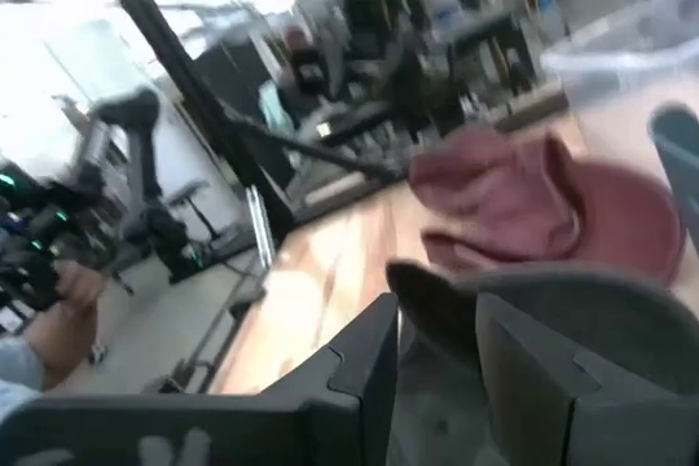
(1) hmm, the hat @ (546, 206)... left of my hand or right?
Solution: Right, that's it.
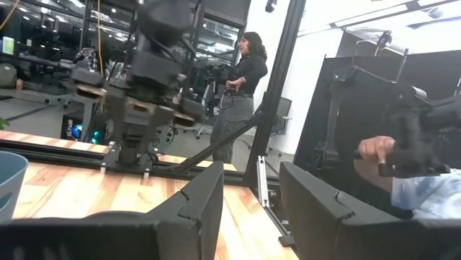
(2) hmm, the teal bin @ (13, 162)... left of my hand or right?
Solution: Left, that's it.
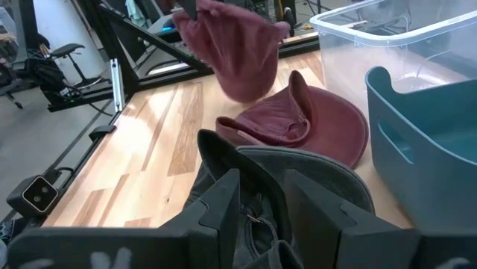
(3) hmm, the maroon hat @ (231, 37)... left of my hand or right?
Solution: Left, that's it.
